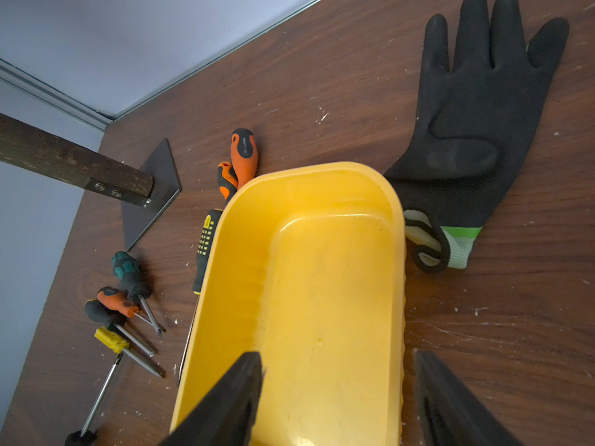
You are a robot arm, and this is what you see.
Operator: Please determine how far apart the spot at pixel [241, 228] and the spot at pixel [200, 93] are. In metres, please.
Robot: 0.359m
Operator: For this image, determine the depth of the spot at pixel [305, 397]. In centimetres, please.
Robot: 20.9cm
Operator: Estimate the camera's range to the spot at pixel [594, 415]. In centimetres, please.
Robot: 11.6cm
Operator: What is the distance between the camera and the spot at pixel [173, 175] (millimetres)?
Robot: 450mm
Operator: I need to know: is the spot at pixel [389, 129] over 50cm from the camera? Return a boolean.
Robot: false
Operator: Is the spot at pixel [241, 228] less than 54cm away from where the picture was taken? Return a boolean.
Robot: true
